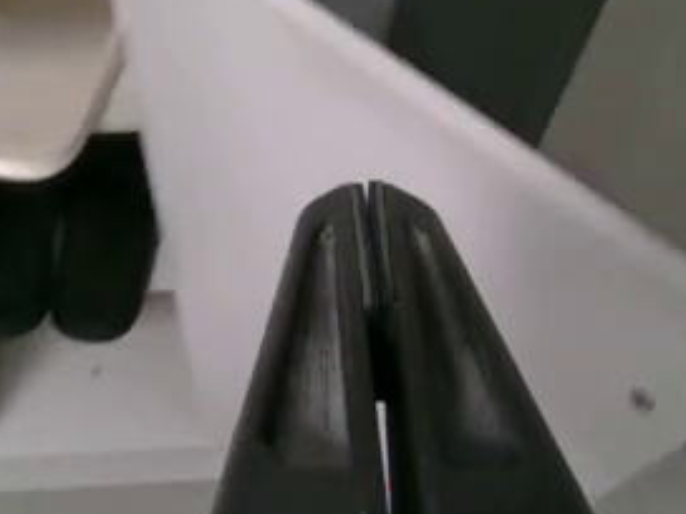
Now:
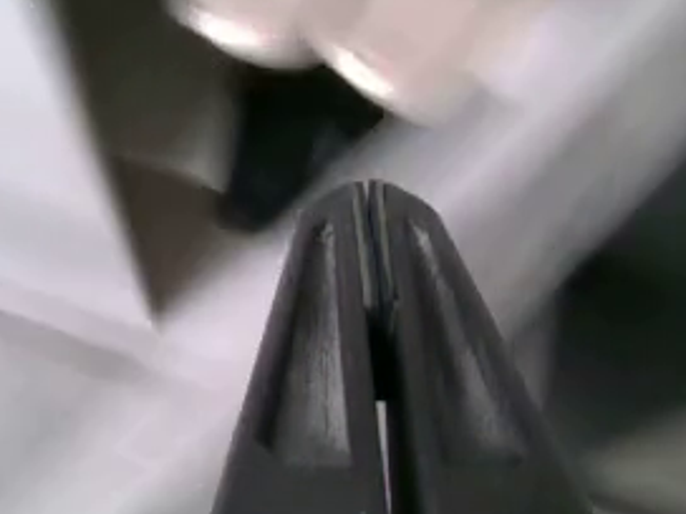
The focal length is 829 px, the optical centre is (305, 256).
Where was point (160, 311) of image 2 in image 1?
out of view
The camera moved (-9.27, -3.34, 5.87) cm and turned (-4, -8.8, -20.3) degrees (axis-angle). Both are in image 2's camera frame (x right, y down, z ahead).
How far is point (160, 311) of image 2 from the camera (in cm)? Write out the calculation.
In image 1: out of view, so can't triangulate
Estimated depth ~ 84.4 cm
